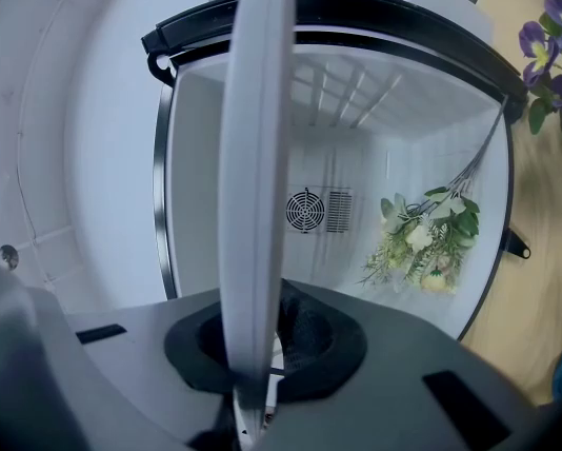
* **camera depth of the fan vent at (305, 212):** 34 cm
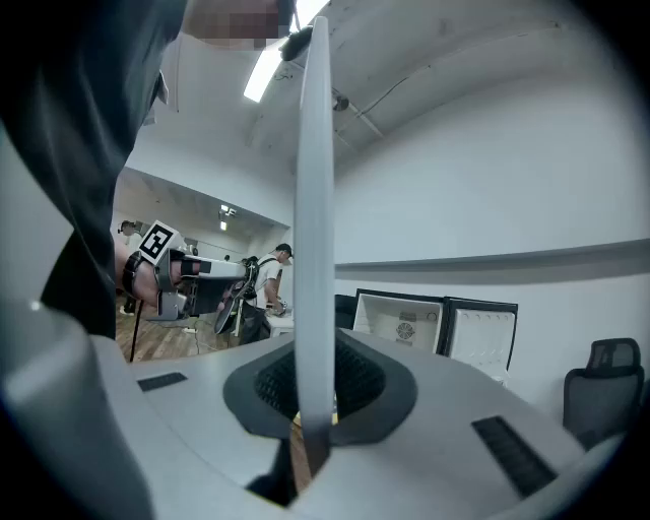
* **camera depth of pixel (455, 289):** 78 cm
